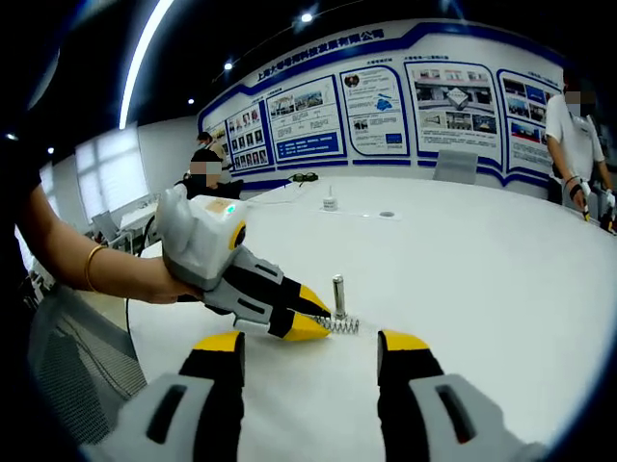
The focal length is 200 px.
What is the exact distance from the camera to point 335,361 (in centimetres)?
17.6

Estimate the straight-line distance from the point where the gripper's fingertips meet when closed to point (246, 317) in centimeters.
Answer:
7.1

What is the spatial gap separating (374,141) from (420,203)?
177.1 cm

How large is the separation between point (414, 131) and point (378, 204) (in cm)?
169.7

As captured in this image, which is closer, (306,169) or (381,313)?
(381,313)

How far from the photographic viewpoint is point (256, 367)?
0.578 feet

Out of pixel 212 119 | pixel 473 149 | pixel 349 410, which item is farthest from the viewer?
pixel 212 119

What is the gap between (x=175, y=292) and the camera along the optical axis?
15.6 cm

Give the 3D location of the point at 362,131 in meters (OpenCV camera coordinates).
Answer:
(0.567, -1.211, 2.027)

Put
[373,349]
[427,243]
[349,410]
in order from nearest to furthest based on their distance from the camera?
1. [349,410]
2. [373,349]
3. [427,243]

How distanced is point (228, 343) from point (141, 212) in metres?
2.677

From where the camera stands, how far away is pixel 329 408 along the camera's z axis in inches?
5.04

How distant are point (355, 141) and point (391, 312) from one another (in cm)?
230.4

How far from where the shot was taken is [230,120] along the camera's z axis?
310.6 cm

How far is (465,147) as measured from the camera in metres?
1.434

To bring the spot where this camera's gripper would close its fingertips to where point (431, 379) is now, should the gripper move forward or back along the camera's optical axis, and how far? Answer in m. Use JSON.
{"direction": "back", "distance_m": 0.077}

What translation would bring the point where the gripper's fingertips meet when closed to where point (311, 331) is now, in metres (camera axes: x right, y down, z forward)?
(-0.004, 0.031, 0.060)

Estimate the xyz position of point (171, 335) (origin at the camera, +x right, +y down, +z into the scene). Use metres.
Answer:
(-0.203, 0.141, 0.215)

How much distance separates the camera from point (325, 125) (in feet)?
7.349

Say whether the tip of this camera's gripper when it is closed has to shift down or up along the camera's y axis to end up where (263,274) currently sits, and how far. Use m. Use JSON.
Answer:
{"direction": "up", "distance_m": 0.022}

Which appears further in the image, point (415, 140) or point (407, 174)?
point (407, 174)

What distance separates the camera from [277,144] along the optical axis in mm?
2807

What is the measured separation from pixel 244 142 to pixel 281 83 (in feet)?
4.335

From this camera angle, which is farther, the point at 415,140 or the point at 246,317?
the point at 415,140

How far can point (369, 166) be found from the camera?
7.190ft

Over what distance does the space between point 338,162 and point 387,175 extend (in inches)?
25.02

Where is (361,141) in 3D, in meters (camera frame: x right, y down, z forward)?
(0.562, -1.113, 2.090)
